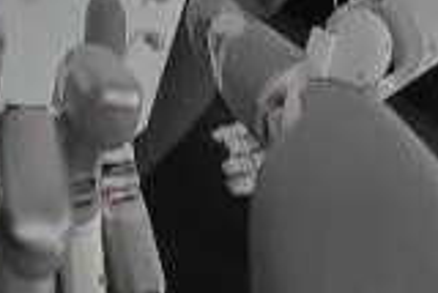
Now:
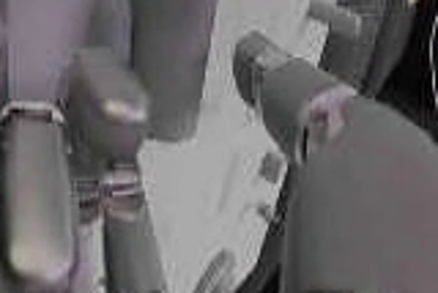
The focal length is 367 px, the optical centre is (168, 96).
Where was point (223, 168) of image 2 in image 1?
out of view
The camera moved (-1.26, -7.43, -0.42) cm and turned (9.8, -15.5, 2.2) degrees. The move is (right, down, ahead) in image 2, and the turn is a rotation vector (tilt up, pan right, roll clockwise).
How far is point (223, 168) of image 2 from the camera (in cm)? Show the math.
Same point in image 1: out of view, so can't triangulate
Depth by eye ≈ 27.0 cm
